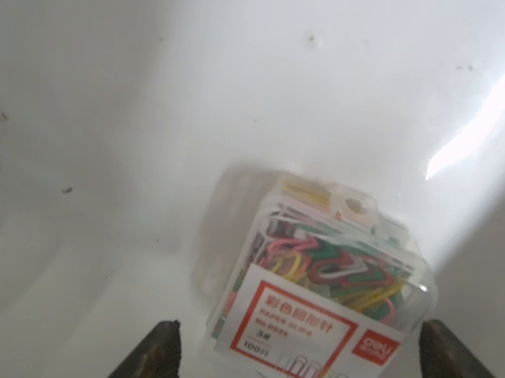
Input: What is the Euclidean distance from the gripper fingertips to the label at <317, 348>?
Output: Close to 6 mm.
